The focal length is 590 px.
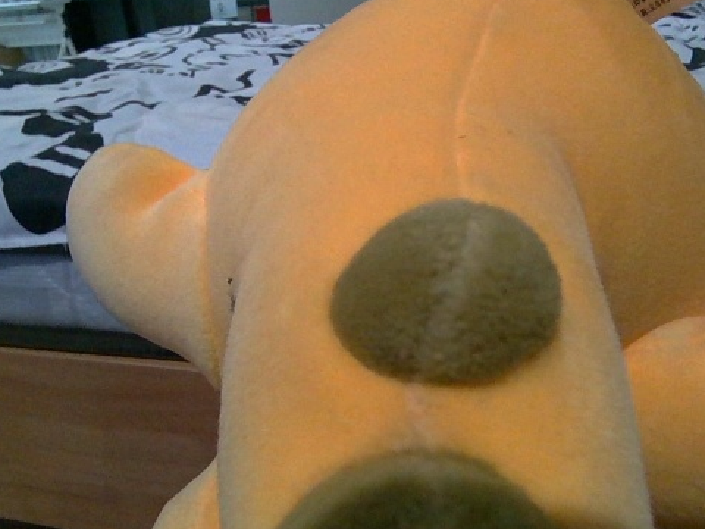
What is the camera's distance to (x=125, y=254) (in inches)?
5.32

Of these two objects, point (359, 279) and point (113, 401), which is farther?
point (113, 401)

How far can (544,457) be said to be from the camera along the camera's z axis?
0.065 meters

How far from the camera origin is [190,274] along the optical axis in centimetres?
12.2

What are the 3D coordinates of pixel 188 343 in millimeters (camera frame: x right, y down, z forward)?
(-35, 17, 125)

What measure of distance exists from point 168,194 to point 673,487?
0.389 feet

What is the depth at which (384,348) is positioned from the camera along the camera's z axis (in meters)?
0.069

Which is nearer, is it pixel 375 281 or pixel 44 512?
pixel 375 281

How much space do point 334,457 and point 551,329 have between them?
31 mm

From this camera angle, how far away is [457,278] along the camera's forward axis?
0.232 ft

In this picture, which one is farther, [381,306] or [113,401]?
[113,401]

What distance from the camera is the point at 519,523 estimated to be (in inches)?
2.34

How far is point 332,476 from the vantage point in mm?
63

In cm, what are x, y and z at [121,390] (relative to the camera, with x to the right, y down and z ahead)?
(-15.5, 8.4, 38.8)

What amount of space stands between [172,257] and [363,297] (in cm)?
6.7

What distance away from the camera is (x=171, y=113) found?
469 mm

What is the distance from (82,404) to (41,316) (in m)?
0.068
